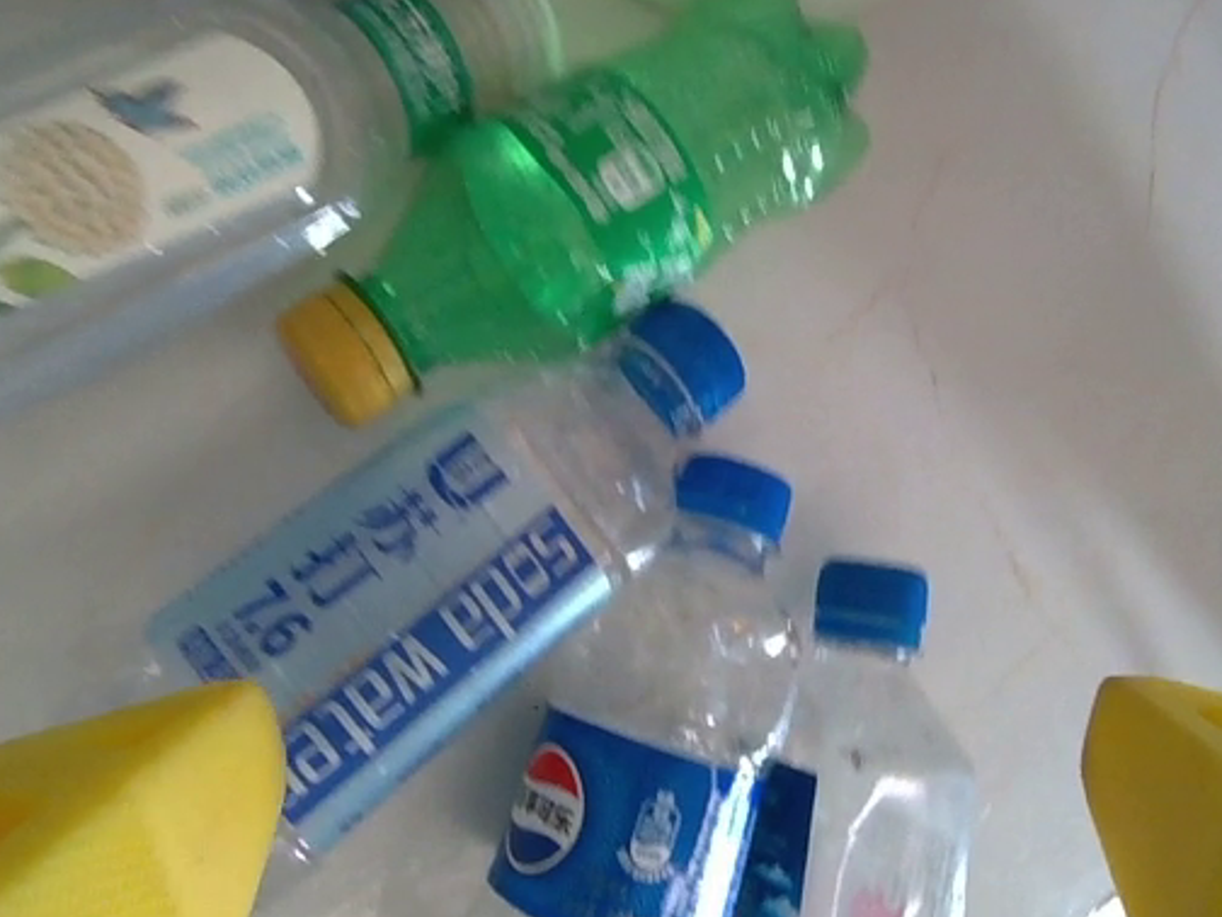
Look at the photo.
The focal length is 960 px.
object width the green bottle at column 595, row 207:
5.2 centimeters
the green bottle at column 595, row 207 estimated length:
15.9 centimeters
the green bottle at column 595, row 207 → the Pepsi-labelled bottle at column 638, row 816 length:
13.0 centimeters
